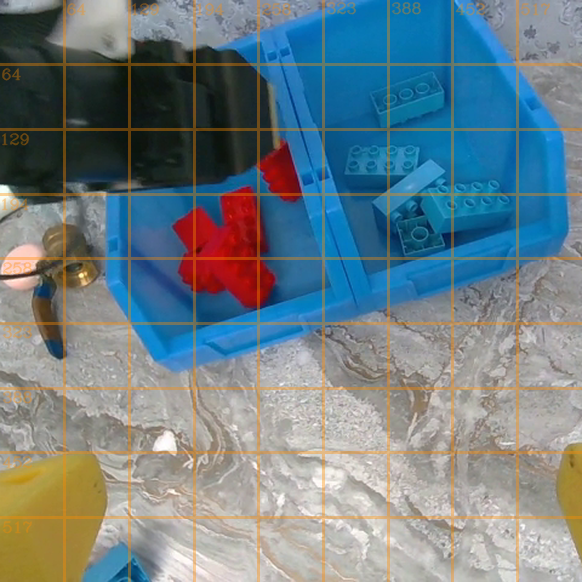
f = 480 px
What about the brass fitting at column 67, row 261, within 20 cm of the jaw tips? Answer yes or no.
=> no
